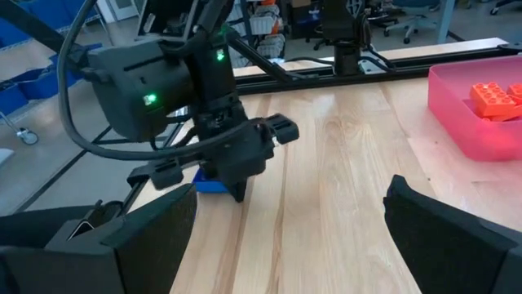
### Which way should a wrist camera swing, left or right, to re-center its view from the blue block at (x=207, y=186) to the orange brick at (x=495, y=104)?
right

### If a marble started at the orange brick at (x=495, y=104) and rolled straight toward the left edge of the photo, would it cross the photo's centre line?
yes

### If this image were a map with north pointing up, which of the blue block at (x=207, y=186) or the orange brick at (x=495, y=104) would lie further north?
the orange brick

